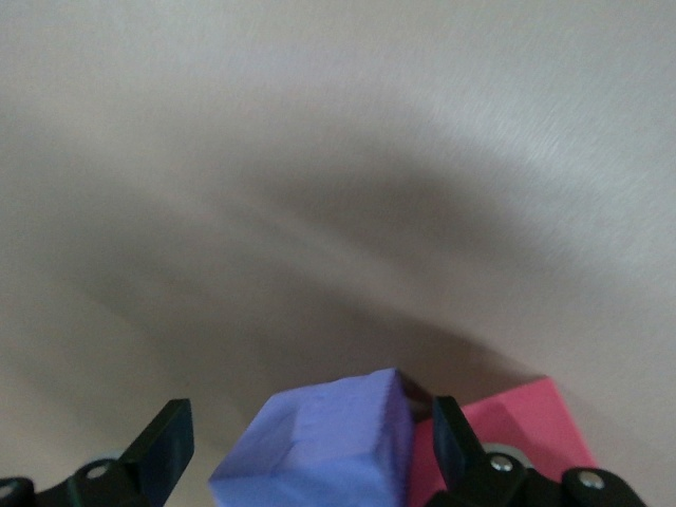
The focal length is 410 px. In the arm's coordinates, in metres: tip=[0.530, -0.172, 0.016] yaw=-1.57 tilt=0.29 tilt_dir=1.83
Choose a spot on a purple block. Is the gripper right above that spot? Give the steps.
Purple block: pixel (330, 444)
Spot straight below the gripper: (313, 403)
Offset right in the image ≈ 0.016 m
Offset up in the image ≈ 0.006 m, after correcting for the viewing angle (in raw pixels, the point is below the landing spot)
Image right, in the arm's axes = (cos(yaw), sin(yaw)) = (cos(-1.57), sin(-1.57)) = (0.001, -1.000)
Image up, in the arm's axes = (-sin(yaw), cos(yaw)) = (1.000, 0.001)
Move = offset right × image right + offset up × image up = 0.016 × (0.001, -1.000) + 0.006 × (1.000, 0.001) = (0.006, -0.016) m
Target = tip + move = (0.530, -0.172) + (0.006, -0.016) = (0.536, -0.188) m
Distance to move = √(0.006² + (-0.016)²) = 0.017 m
Lined up (within 0.02 m)? 0.017 < 0.02, so yes
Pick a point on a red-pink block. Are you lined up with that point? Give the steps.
Red-pink block: pixel (526, 417)
Spot straight below the gripper: (313, 403)
Offset right in the image ≈ 0.081 m
Offset up in the image ≈ 0.000 m
Image right, in the arm's axes = (cos(yaw), sin(yaw)) = (cos(-1.57), sin(-1.57)) = (0.001, -1.000)
Image up, in the arm's axes = (-sin(yaw), cos(yaw)) = (1.000, 0.001)
Move = offset right × image right + offset up × image up = 0.081 × (0.001, -1.000) + 0.000 × (1.000, 0.001) = (0.000, -0.081) m
Target = tip + move = (0.530, -0.172) + (0.000, -0.081) = (0.530, -0.253) m
Distance to move = √(0.000² + (-0.081)²) = 0.081 m
Lined up (within 0.02 m)? 0.081 ≥ 0.02, so no
